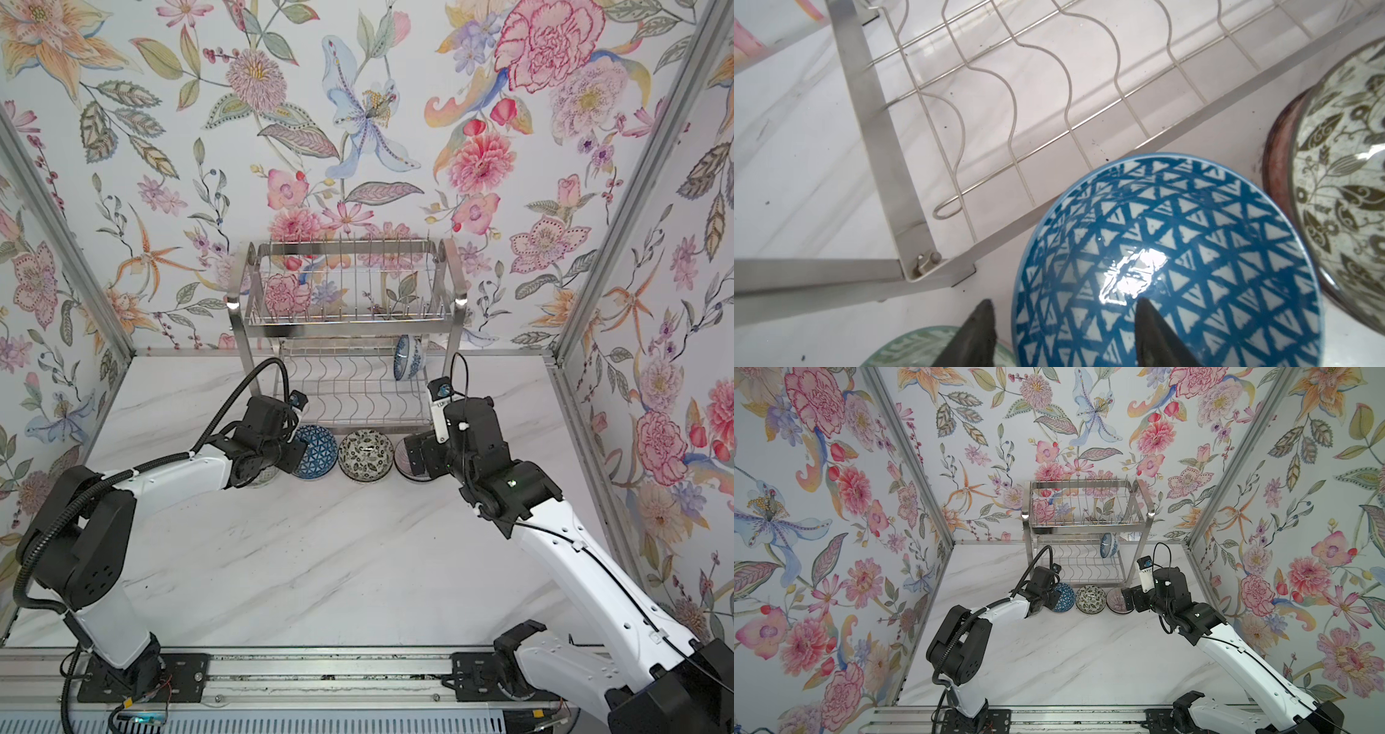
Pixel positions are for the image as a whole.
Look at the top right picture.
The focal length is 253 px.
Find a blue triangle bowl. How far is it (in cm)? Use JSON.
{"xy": [1176, 262], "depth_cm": 13.4}
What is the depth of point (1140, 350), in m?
0.091
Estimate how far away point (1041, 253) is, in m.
0.107
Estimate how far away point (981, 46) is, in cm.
22.4
